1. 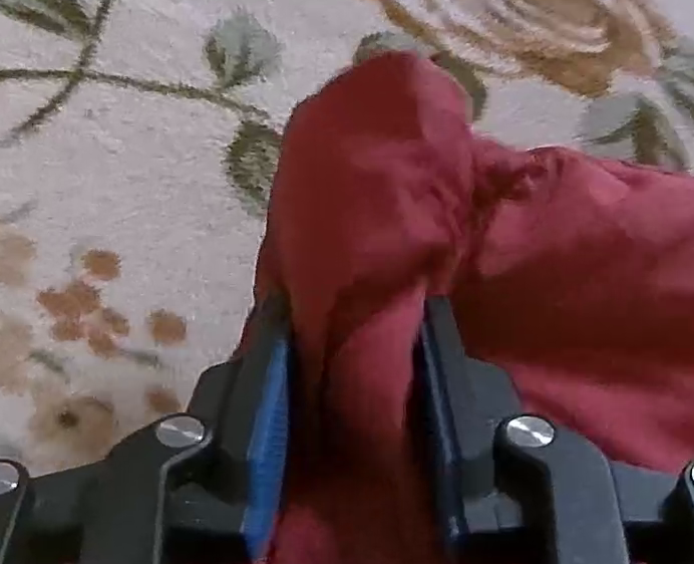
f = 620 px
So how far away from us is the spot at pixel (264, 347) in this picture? About 103 millimetres
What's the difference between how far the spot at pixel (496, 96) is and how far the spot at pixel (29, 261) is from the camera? About 53 millimetres
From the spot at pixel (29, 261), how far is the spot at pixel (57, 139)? About 46 millimetres
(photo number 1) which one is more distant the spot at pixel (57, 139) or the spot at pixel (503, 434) The spot at pixel (57, 139)
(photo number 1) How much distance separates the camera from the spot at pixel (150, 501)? About 72 millimetres
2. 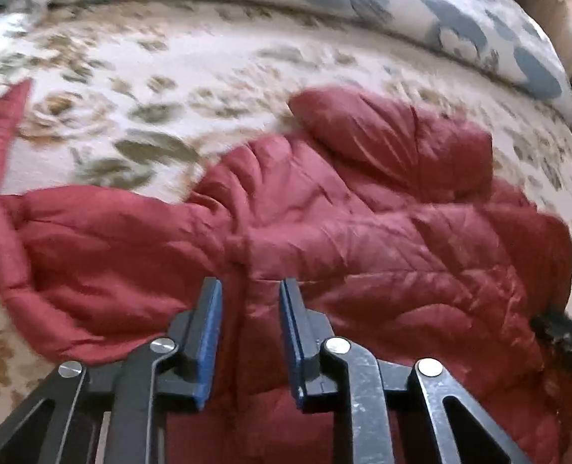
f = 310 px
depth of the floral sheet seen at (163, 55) About 377 millimetres
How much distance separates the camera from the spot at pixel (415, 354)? About 162 millimetres
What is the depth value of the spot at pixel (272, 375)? About 149 millimetres
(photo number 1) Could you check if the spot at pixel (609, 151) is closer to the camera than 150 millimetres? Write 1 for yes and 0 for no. 0
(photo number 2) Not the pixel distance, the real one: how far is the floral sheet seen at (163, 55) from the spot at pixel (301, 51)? About 225 millimetres
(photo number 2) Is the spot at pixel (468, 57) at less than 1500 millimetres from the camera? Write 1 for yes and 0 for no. 1
